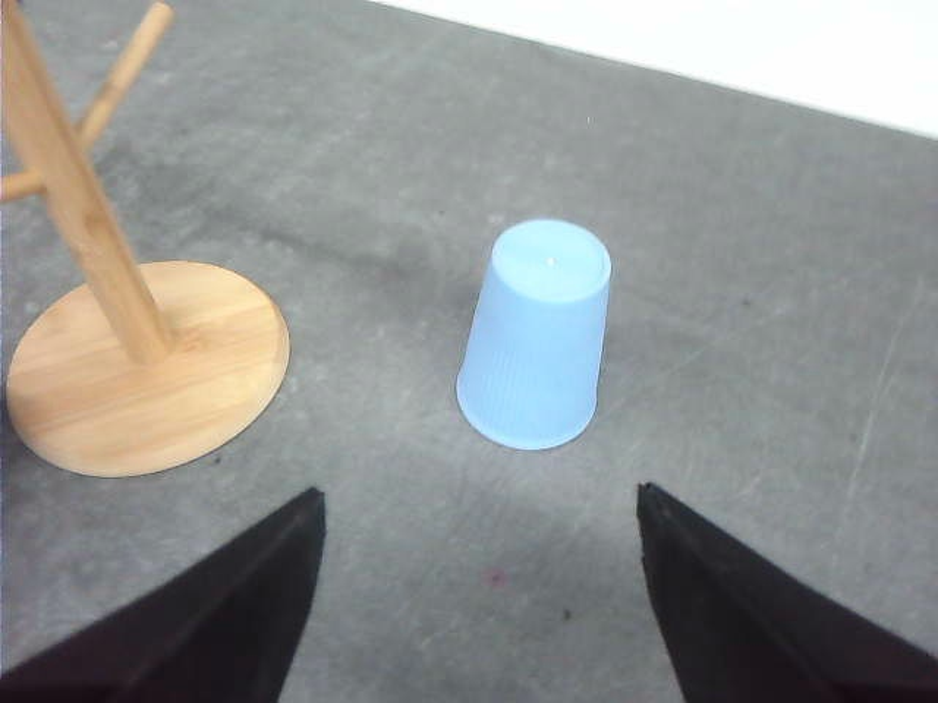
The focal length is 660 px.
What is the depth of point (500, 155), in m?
0.549
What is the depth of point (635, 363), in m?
0.418
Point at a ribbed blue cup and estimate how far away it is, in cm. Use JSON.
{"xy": [529, 374], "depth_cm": 33.4}
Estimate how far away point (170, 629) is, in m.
0.077
